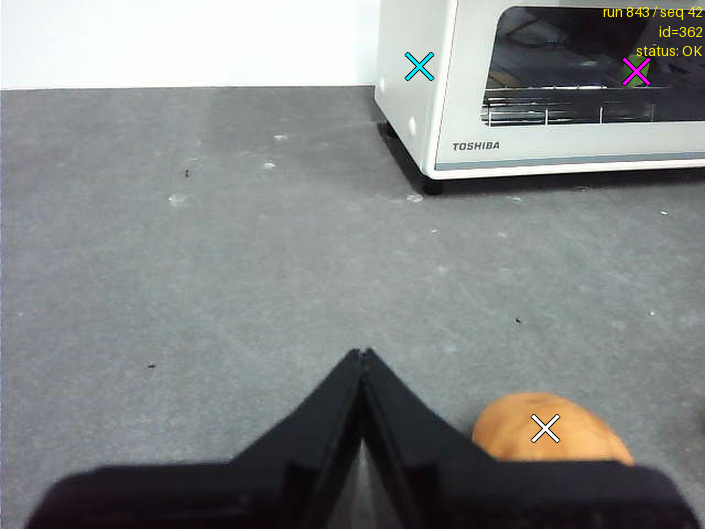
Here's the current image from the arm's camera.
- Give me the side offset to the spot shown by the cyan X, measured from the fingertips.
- From here, 4.7 centimetres right.
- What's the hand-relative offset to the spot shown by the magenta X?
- Should be 22.3 centimetres right, 7.6 centimetres up and 33.4 centimetres forward.
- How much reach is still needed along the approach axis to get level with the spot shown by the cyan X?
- Looks like 34.3 centimetres.
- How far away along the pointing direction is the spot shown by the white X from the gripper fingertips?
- The spot shown by the white X: 4.9 centimetres.
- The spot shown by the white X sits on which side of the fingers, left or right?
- Right, judging by the image.
